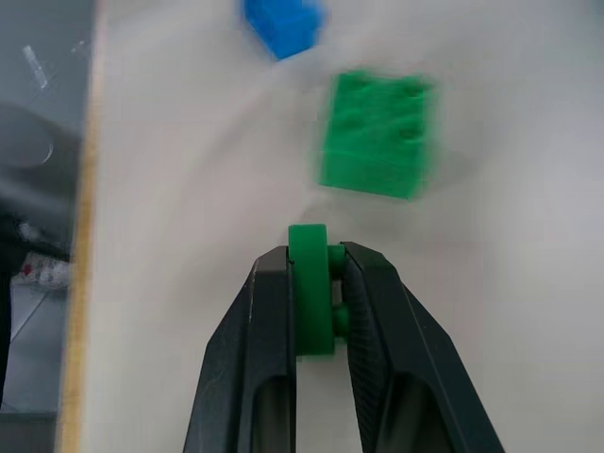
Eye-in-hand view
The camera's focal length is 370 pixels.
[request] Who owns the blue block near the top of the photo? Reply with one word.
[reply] Unknown
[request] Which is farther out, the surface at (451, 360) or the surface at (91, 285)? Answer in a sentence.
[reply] The surface at (91, 285) is deeper.
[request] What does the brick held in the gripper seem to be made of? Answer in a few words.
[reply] Hard plastic
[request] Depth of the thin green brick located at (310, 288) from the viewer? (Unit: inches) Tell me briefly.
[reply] Somewhere near 3.4in.
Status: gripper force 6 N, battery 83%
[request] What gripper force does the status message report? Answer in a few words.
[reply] 6 N
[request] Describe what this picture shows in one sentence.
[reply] A black gripper holds a green toy brick above a pale tabletop, with another green brick and a blue block lying nearby.
